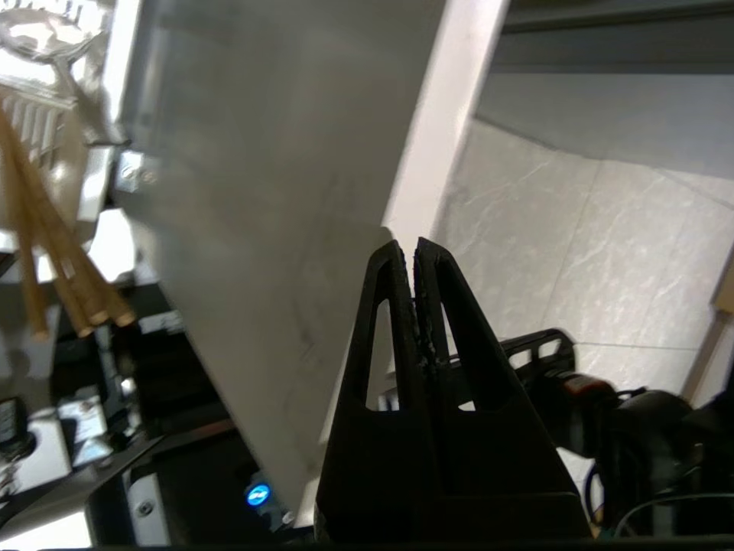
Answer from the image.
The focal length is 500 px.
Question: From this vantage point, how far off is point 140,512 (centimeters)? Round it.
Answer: 35 cm or so.

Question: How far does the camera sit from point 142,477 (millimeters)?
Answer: About 359 mm from the camera.

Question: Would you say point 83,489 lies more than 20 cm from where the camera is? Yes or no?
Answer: Yes

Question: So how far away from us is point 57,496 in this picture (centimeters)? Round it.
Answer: Maybe 34 cm.

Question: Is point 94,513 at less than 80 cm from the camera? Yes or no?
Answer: Yes

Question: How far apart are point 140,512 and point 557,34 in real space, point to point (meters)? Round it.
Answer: Best guess: 0.52 m.

